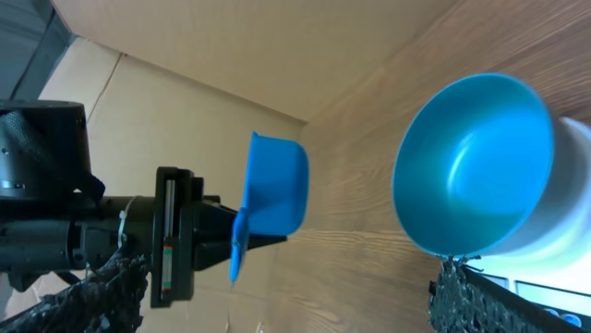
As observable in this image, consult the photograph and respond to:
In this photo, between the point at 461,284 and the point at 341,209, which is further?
the point at 341,209

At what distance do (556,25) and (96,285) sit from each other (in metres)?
0.452

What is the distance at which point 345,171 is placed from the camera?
2.251ft

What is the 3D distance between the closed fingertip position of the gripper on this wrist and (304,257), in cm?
71.0

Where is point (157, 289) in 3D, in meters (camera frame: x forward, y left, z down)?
(0.204, 0.093, 0.085)

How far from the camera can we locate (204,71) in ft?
2.754

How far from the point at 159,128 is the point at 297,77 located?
440 mm

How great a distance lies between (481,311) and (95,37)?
0.982 m

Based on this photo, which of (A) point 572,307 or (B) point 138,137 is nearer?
(A) point 572,307

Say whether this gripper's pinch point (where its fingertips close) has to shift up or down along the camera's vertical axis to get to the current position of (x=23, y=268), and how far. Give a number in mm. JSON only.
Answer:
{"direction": "down", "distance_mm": 36}

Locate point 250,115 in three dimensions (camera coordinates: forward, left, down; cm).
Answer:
(100.9, 14.2, -16.9)

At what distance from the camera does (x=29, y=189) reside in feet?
0.624

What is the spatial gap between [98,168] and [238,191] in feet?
1.297

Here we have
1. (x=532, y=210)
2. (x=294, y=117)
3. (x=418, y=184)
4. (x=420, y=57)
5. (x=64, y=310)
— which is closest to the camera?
(x=64, y=310)

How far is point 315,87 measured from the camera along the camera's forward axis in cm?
80.9

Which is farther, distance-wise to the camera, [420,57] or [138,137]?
[138,137]

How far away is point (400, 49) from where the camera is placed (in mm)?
604

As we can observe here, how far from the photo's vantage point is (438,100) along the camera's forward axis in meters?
0.314

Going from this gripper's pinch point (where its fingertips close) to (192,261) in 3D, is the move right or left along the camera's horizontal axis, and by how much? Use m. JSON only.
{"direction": "left", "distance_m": 0.072}

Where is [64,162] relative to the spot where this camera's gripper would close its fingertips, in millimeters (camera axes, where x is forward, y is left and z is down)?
(102, 151, -37)

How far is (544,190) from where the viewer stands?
194 mm

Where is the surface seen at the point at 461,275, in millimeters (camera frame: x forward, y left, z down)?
(84, -47, 31)

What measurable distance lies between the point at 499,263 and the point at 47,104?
0.392 meters

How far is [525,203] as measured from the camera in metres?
0.267

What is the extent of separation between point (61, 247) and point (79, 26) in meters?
0.784

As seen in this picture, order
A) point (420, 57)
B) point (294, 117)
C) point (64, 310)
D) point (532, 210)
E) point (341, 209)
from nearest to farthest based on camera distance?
point (64, 310) → point (532, 210) → point (420, 57) → point (341, 209) → point (294, 117)

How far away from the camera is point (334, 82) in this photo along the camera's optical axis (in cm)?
77.2
